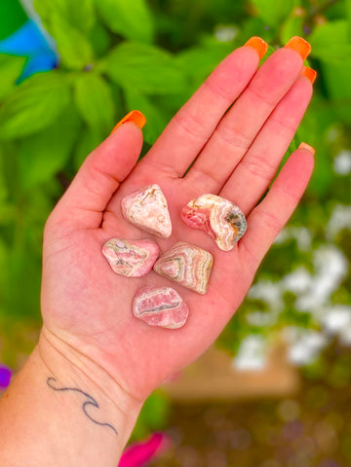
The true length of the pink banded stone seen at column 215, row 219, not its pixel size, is 0.030 m.
